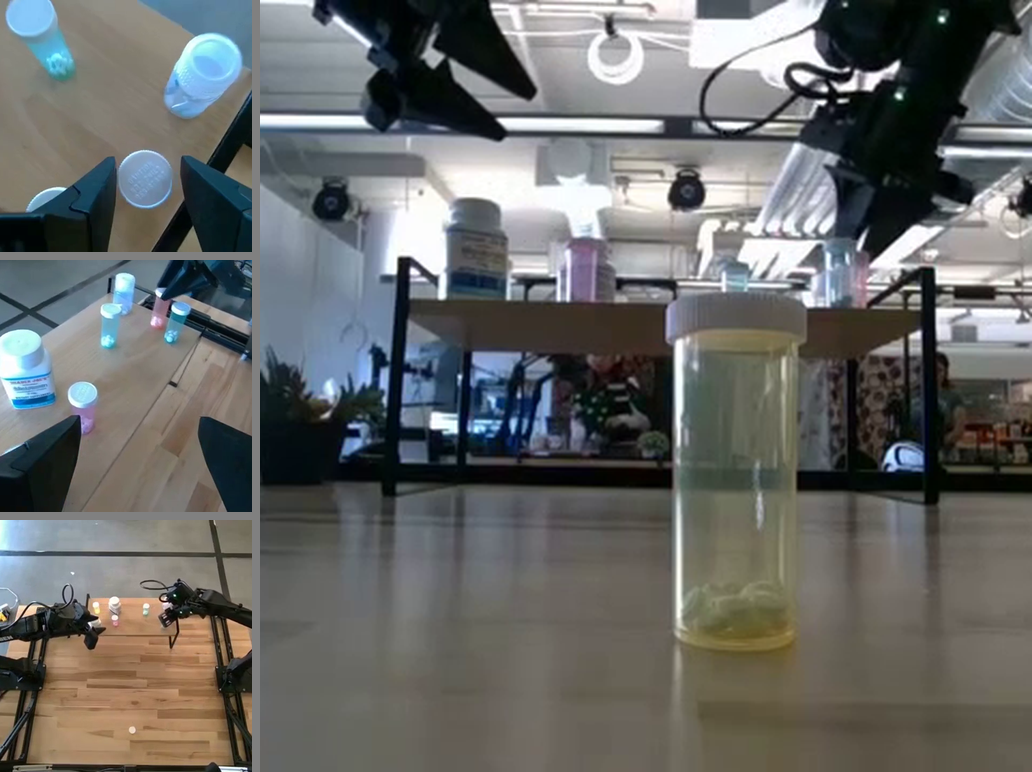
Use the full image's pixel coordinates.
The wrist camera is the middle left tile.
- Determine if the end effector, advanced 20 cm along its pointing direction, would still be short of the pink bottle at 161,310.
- yes
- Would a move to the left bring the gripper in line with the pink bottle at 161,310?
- no
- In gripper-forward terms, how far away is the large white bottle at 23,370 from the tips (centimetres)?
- 11.1 cm
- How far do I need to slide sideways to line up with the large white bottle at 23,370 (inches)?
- left 4.2 in
